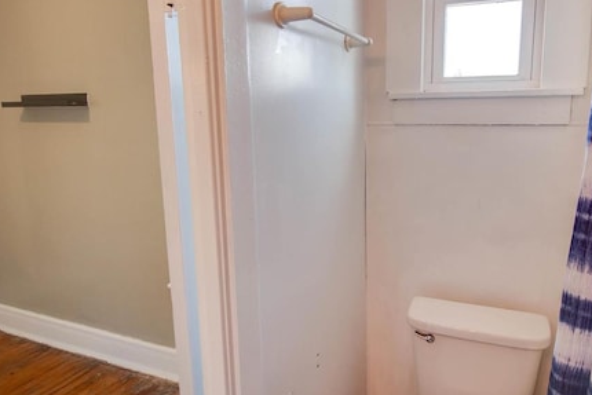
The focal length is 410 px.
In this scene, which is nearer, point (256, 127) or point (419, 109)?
point (256, 127)

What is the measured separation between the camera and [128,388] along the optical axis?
1.98m

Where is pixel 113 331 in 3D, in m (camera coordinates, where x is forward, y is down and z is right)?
(2.15, 0.65, -0.88)

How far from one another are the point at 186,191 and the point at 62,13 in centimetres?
157

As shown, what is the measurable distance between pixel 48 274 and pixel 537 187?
2317 mm

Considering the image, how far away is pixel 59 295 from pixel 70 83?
1.08m

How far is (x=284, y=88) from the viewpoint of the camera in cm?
92

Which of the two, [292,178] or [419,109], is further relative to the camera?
[419,109]

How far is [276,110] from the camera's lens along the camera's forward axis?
90 cm

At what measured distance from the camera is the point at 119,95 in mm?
1863

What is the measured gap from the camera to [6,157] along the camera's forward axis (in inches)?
89.1

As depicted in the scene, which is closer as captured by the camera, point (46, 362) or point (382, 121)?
point (382, 121)

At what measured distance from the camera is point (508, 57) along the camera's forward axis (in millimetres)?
1249

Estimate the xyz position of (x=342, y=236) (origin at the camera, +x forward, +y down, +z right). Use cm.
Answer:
(128, 12, 15)

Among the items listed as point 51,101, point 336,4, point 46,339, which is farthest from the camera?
point 46,339

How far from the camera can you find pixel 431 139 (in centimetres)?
132

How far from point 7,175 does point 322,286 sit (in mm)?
1919

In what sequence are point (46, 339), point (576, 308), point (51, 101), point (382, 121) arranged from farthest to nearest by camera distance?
point (46, 339), point (51, 101), point (382, 121), point (576, 308)

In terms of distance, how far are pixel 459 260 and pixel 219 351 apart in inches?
34.8

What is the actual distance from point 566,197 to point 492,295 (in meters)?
0.40

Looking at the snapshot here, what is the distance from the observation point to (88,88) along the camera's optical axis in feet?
6.32

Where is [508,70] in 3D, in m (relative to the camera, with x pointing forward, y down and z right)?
(1.25, -0.41, 0.69)

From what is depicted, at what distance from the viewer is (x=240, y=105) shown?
2.55ft
